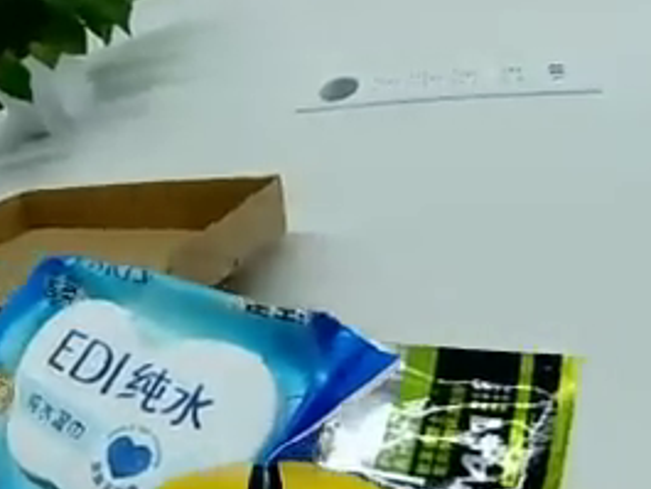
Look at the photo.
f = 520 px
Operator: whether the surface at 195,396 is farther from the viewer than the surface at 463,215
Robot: No
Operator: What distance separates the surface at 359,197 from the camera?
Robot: 38.4 centimetres
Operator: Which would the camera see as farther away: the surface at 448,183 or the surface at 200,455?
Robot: The surface at 448,183
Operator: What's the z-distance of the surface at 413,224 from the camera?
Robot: 35.0 centimetres
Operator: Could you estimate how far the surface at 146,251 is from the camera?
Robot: 36.2 centimetres
